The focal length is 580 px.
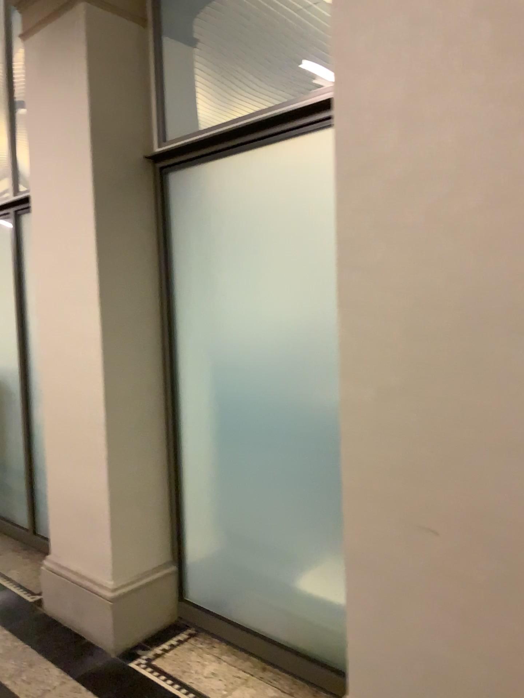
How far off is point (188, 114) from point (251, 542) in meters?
1.86

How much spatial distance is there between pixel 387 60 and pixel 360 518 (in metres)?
1.26

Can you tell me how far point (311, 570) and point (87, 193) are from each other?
71.4 inches

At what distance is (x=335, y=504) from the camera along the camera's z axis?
2.15m

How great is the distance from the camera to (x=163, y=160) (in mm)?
2650

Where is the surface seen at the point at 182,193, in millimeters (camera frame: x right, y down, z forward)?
(-351, -665, 2613)

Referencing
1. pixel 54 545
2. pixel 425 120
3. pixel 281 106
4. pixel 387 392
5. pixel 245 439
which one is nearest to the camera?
pixel 425 120

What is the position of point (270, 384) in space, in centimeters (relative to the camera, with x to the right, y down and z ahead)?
(4, 17, 235)

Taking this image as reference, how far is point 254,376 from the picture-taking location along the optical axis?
240 cm

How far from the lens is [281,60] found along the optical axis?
2.19 m

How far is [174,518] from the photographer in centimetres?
283

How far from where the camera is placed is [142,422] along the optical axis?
271 cm

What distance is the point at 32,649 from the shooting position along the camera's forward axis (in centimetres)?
256

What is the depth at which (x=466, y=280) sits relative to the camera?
4.67ft

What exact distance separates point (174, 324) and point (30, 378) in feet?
4.70

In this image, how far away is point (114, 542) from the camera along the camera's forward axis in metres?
2.56

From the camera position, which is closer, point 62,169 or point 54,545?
point 62,169

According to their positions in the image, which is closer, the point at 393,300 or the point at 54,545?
the point at 393,300

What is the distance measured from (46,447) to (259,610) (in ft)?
4.07

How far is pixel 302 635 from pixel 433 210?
1.78 meters

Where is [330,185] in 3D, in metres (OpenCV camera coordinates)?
(0.25, -0.55, 2.06)

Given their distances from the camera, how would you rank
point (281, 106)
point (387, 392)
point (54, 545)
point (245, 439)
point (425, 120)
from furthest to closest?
point (54, 545) > point (245, 439) > point (281, 106) > point (387, 392) > point (425, 120)

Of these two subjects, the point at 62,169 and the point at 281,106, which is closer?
the point at 281,106
